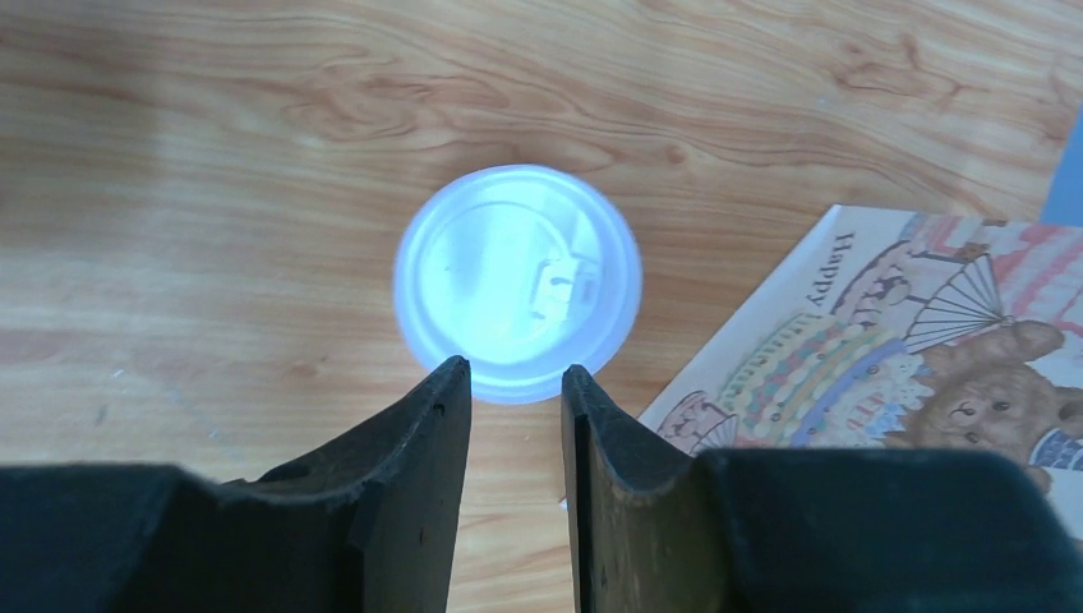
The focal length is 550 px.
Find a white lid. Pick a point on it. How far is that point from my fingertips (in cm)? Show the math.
Where the fingertips would meet: pixel (514, 370), depth ≈ 14.9 cm
White lid: pixel (516, 262), depth ≈ 21.5 cm
Ahead = object depth − fingertip depth = 21.5 − 14.9 = 6.6 cm
Right of the fingertips ≈ -0.2 cm
Down from the fingertips ≈ -3.4 cm
Straight-line distance = √(ahead² + right² + down²) = √(6.6² + (-0.2)² + (-3.4)²) = 7.4 cm
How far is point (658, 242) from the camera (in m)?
0.255
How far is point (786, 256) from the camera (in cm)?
28.1
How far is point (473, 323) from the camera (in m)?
0.218
